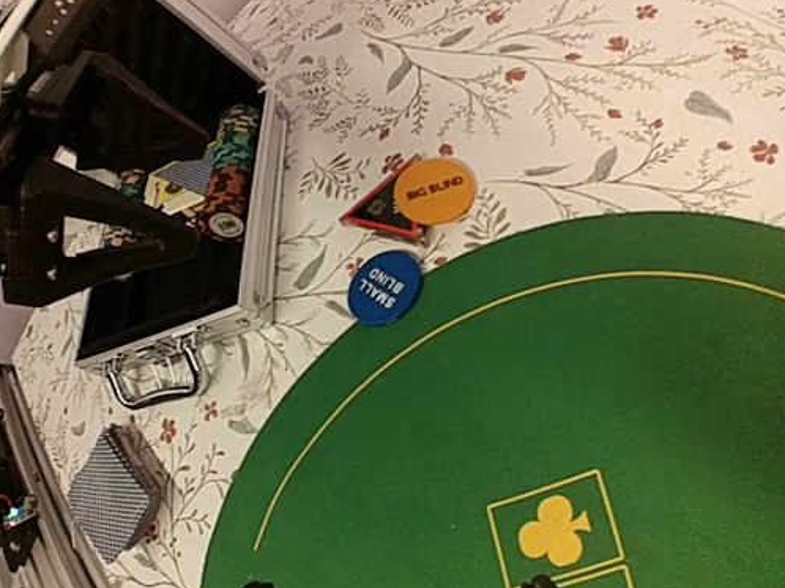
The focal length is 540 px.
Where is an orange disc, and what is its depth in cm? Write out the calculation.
Pixel: (437, 189)
Edges: (394, 192), (475, 192)
Apparent span = 475 - 394 = 81 px
Physical span: about 4.9 cm
Depth = focal length * physical span / apparent span = 540 * 4.9 / 81 = 32.7 cm
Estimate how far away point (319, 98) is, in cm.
42.4
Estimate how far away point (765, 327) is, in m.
0.206
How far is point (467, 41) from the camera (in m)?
0.365
